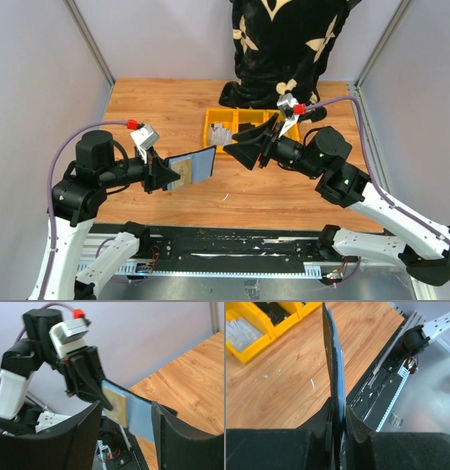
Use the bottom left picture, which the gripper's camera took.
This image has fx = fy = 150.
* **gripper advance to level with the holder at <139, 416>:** 5.1 cm
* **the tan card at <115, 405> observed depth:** 29.1 cm
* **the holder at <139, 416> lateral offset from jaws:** 1.8 cm to the right
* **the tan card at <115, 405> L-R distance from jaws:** 2.8 cm to the left
